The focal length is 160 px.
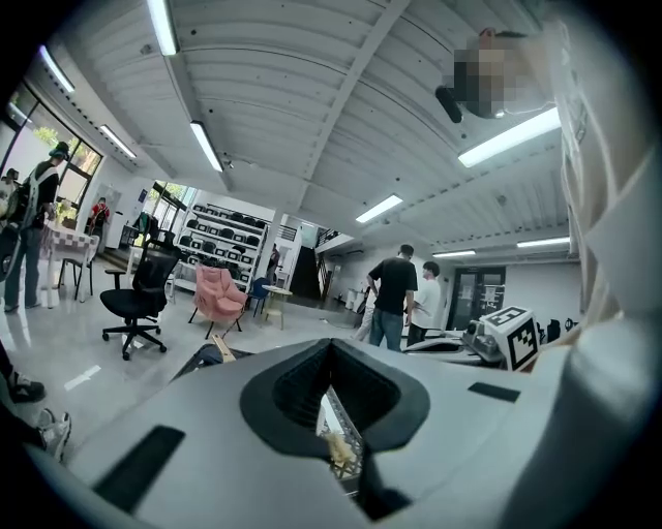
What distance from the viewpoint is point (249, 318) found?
9.169 ft

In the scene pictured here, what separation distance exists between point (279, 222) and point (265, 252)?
0.876 meters

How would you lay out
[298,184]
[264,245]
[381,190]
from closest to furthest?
[381,190], [298,184], [264,245]

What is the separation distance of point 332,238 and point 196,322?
14.135 feet

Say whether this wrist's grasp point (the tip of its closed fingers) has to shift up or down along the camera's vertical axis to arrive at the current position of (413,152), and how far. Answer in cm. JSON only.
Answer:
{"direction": "up", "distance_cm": 149.7}

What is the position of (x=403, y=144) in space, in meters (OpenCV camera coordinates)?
(0.914, -1.491, 1.547)

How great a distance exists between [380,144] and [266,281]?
3354 millimetres

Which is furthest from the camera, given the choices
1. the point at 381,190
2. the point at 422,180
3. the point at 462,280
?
the point at 462,280

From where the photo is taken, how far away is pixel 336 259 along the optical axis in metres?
5.744

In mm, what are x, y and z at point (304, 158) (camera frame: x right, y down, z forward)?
(-410, -1708, 2225)

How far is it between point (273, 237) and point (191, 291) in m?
2.453

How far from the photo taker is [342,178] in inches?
99.83

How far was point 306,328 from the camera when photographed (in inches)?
127.00

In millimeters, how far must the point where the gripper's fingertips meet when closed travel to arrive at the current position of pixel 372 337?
2096

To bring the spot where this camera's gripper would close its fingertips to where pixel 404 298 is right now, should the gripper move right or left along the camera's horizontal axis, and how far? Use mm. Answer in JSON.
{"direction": "right", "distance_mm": 909}

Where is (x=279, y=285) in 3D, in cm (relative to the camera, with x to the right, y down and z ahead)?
(-179.2, 77.2, 540.1)

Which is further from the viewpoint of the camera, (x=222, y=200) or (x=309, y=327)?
(x=222, y=200)

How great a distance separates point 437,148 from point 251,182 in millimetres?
3577

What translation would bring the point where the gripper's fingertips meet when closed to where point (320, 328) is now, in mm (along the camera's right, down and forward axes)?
(-239, 1440, 3373)

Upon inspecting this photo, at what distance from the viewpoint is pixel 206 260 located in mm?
3010

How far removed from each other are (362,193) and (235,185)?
313.7 cm

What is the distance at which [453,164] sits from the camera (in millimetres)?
1541

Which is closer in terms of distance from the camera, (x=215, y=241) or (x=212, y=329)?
(x=212, y=329)

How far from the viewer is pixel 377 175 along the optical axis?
2250mm

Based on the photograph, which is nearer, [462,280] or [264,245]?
[264,245]

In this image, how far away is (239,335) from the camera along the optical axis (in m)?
1.993

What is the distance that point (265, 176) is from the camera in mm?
2850
